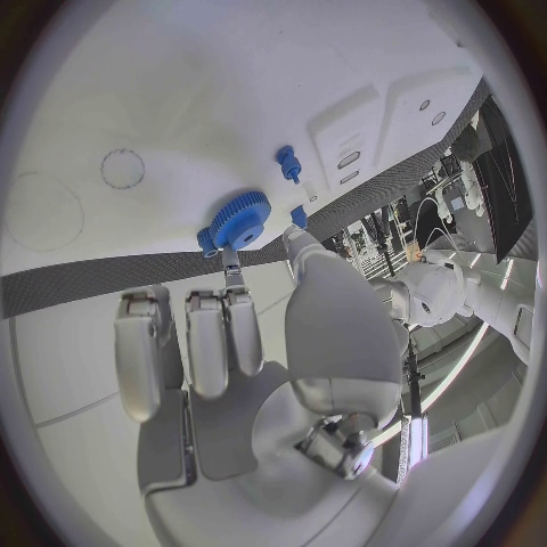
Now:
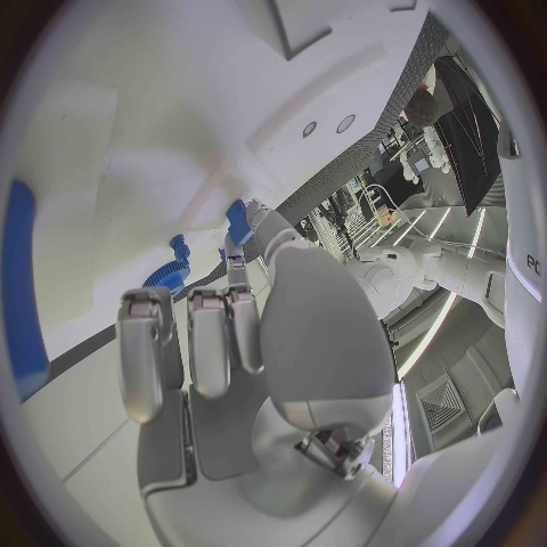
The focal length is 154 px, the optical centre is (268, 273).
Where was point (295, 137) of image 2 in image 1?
[414, 106]
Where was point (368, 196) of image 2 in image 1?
[399, 228]
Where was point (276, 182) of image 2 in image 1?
[379, 148]
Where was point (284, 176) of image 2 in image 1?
[387, 144]
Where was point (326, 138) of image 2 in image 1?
[423, 124]
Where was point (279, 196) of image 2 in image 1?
[370, 169]
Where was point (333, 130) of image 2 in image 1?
[430, 119]
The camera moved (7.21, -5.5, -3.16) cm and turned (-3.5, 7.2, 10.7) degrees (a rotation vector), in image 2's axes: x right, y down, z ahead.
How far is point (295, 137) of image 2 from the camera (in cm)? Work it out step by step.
In image 1: (414, 106)
Lens distortion: too large to triangulate
Depth ≈ 10.2 cm
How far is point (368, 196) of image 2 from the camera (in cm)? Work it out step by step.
In image 1: (399, 228)
Lens distortion: too large to triangulate
Depth ≈ 326.0 cm
